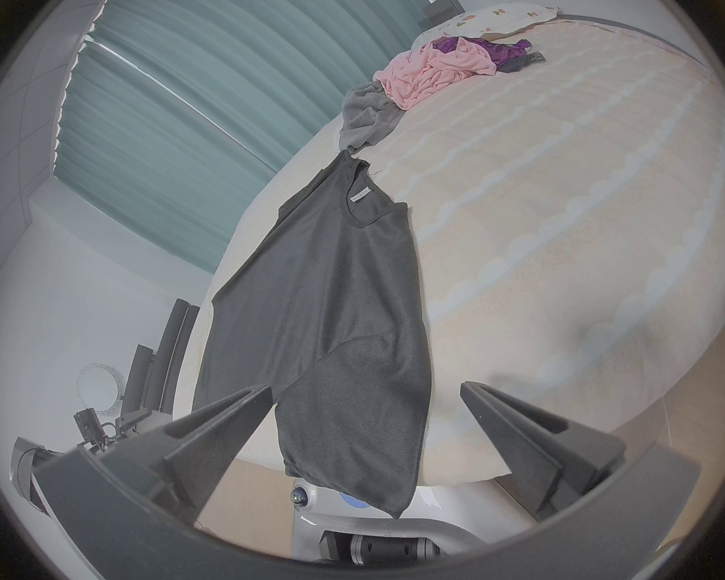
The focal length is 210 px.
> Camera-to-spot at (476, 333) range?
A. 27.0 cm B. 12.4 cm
B. 12.4 cm
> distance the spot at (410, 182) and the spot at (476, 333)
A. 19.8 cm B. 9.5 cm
A. 19.8 cm
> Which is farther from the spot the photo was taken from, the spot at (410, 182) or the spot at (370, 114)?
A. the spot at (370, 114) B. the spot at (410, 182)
A. the spot at (370, 114)
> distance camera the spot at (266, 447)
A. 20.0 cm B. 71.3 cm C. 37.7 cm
A. 20.0 cm
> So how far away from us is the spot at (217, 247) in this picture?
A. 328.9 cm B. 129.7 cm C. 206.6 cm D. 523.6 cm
C. 206.6 cm
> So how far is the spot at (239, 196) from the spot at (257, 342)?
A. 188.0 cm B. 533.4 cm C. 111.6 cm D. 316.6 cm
A. 188.0 cm
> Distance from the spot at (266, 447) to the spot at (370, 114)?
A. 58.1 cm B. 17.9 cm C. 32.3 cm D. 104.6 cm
A. 58.1 cm
